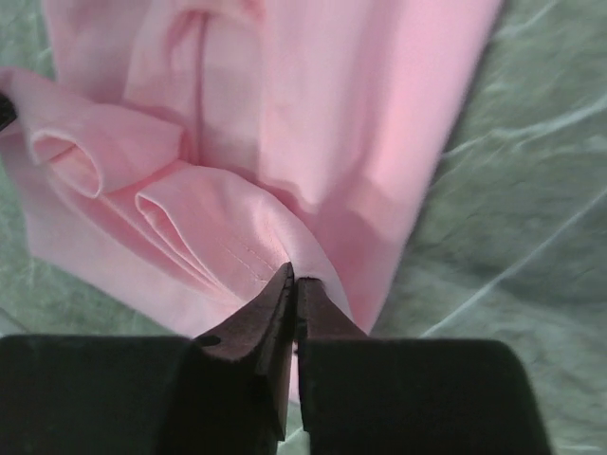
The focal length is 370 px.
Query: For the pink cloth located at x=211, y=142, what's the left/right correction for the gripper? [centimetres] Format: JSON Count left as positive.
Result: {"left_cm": 4.6}
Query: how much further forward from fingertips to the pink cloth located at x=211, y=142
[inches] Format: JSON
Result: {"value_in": 2.9}
